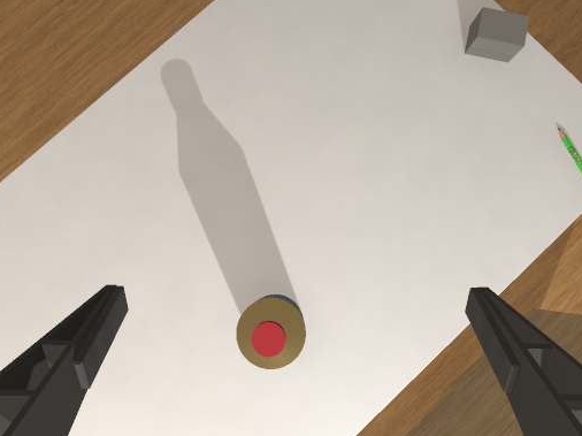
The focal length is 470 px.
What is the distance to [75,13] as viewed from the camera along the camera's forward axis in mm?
1469

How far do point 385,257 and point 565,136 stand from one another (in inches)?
10.62

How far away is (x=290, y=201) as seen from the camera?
22.71 inches

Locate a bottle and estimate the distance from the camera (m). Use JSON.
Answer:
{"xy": [272, 331], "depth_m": 0.410}

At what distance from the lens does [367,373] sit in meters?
0.55

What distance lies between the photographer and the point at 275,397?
547 mm

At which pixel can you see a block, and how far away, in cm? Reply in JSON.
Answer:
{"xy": [497, 35], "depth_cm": 55.7}

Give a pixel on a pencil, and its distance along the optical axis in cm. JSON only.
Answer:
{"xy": [573, 152], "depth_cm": 57.5}

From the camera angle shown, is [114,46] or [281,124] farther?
[114,46]

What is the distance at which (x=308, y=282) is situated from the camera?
56.4cm

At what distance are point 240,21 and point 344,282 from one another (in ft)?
1.19

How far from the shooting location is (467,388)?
1.25 meters

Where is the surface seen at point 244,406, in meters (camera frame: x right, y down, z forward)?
(-0.055, 0.221, 0.546)

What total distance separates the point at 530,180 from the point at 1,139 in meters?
1.46

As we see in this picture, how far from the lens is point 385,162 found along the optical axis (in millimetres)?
582

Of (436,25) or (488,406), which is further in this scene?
(488,406)

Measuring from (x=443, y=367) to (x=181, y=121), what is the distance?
1.08 m

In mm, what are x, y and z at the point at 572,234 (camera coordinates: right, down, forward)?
(828, 47, 1371)

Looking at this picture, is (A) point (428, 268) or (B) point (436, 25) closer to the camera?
(A) point (428, 268)

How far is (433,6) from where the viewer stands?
23.95 inches
